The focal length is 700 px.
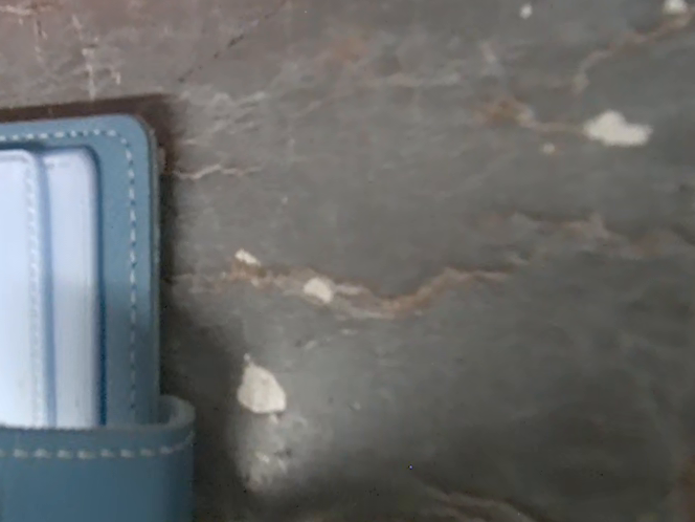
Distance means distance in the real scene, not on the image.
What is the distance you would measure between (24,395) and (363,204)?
2.36 inches

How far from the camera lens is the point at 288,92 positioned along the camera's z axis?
10.3 centimetres

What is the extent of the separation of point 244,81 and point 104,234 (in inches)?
1.19

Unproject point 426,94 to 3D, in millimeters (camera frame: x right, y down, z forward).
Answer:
(9, -20, 98)

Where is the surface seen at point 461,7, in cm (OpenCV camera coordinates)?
(1.3, -3.0, 9.7)

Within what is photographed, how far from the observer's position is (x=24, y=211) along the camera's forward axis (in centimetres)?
10.2

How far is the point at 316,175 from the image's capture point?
0.102m

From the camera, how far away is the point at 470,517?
0.327 ft

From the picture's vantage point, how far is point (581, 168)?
9.4cm

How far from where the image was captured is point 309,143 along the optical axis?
10.2 cm

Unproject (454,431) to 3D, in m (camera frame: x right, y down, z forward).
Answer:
(0.013, 0.021, 0.099)

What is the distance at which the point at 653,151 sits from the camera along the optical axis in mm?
93

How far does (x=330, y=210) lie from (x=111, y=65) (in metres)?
0.043

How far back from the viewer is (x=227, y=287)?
0.348 ft

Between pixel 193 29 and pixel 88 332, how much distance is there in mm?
46

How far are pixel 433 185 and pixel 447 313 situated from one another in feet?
0.053

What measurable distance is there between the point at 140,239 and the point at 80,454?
33 mm

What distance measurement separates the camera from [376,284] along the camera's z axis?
10.1 centimetres
